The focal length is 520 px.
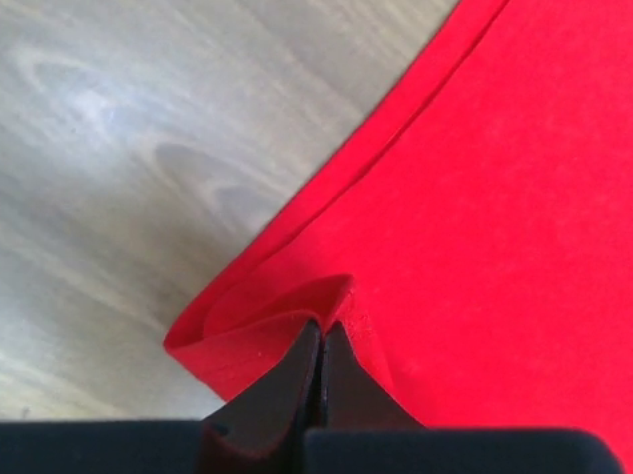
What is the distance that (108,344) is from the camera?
0.197 metres

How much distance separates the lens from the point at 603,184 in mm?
259

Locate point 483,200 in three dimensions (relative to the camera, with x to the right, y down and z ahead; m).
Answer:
(0.077, -0.017, 0.239)

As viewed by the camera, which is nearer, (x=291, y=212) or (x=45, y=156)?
(x=45, y=156)

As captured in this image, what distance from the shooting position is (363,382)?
0.312ft

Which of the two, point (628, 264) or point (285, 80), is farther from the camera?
point (628, 264)

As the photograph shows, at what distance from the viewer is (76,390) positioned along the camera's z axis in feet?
0.640

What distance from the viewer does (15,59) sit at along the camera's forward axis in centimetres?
18.0

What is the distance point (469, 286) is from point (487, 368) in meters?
0.043

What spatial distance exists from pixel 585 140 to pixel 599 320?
95 mm

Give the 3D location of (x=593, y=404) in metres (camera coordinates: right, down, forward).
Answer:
(0.153, 0.092, 0.273)

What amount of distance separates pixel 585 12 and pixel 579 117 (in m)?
0.049

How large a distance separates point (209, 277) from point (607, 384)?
223mm

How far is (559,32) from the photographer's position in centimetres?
24.2

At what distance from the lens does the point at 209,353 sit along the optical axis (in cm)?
19.0

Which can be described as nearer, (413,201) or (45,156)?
(45,156)

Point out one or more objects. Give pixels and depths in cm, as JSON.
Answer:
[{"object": "red cloth", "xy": [556, 207], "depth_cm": 25.2}]

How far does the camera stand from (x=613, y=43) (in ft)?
0.827
